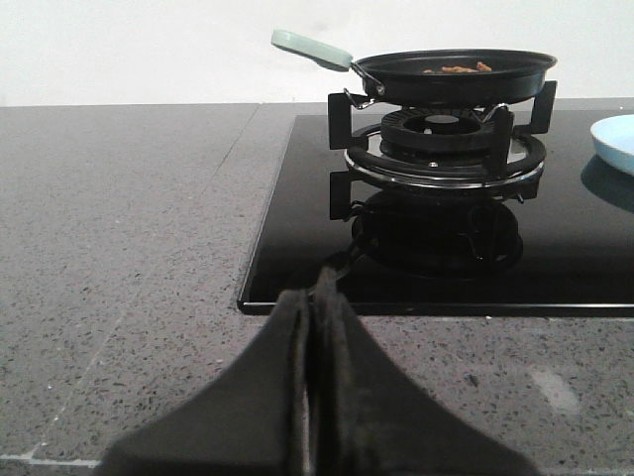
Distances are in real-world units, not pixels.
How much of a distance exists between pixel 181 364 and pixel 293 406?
163 millimetres

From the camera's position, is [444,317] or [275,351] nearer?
[275,351]

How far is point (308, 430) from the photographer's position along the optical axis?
0.322 ft

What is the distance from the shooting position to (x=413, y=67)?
1.579ft

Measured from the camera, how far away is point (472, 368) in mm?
211

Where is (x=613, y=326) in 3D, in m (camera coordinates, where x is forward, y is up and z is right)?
(0.234, -0.053, 0.141)

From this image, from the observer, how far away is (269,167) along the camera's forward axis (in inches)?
17.97

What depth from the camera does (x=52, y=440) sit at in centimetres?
18.3

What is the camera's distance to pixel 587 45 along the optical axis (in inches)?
26.20

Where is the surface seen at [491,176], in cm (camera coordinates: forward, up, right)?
(37.7, 3.1, 13.5)

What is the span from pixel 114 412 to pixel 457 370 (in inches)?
5.59

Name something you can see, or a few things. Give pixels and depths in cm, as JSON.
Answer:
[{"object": "black frying pan", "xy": [452, 75], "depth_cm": 34.1}, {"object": "pale-green handle", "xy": [310, 47], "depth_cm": 35.6}]

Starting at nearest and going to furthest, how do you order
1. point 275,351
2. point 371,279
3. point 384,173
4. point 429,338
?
point 275,351 → point 429,338 → point 371,279 → point 384,173

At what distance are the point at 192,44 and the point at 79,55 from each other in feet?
0.53

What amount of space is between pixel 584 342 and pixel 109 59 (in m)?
0.68

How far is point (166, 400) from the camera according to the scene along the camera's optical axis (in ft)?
0.65

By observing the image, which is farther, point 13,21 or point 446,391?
point 13,21

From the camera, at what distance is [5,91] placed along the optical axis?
2.341 feet
